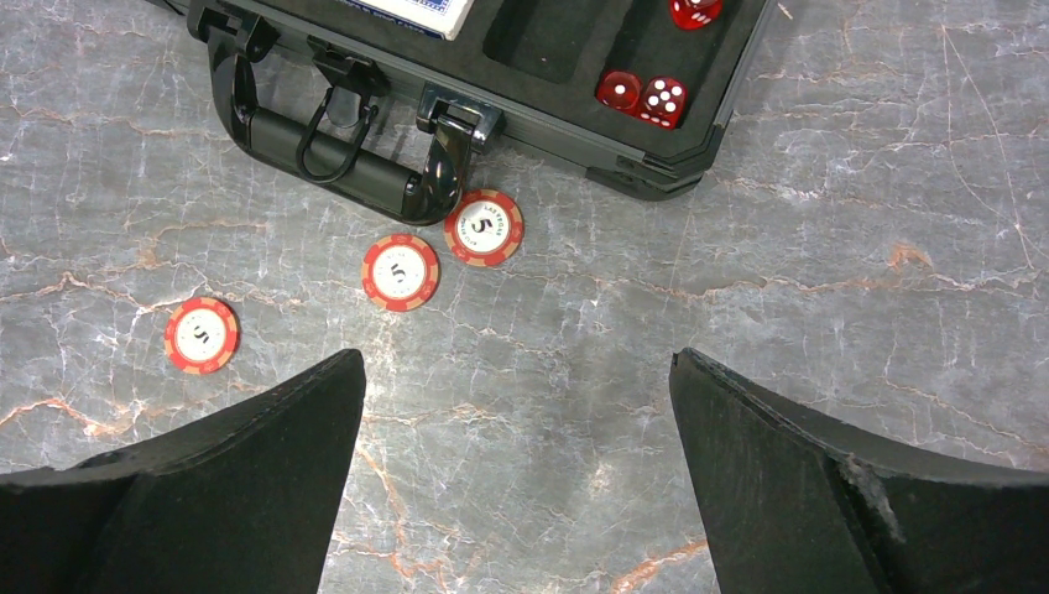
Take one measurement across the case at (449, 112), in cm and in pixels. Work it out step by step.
Physical span ≈ 24.2 cm
Endpoints: (218, 112), (731, 112)
Span in pixels = 731 - 218 = 513 px
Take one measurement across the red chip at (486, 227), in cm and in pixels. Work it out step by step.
Physical span ≈ 3.9 cm
Endpoints: (462, 259), (510, 198)
Span in pixels = sqrt((510 - 462)^2 + (259 - 198)^2) = 78 px
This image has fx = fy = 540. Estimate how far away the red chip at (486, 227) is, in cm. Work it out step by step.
Distance = focal length * physical span / span in pixels = 540 * 3.9 / 78 = 27.0 cm
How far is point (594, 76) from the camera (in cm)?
22.3
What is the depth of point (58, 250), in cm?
28.8
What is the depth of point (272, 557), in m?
0.095
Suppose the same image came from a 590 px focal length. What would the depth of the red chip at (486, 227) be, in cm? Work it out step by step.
Distance = focal length * physical span / span in pixels = 590 * 3.9 / 78 = 29.5 cm
